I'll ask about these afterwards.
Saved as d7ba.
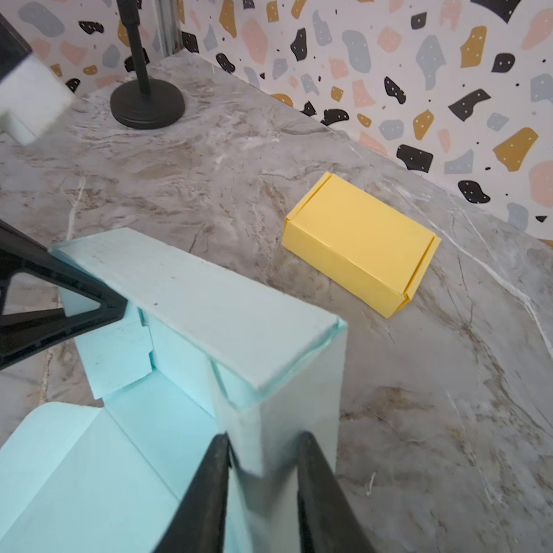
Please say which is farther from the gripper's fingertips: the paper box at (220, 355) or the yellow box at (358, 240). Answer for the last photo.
the yellow box
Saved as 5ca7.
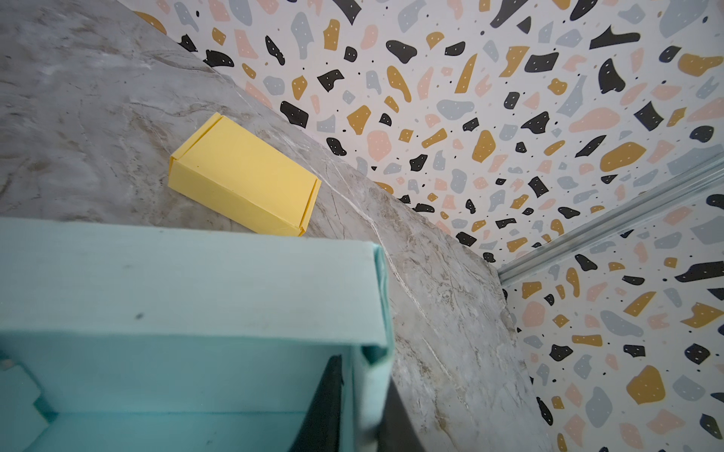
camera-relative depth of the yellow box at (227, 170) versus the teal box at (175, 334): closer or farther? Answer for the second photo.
farther
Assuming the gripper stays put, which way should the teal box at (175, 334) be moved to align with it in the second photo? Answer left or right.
right
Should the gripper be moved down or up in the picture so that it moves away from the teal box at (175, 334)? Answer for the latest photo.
down
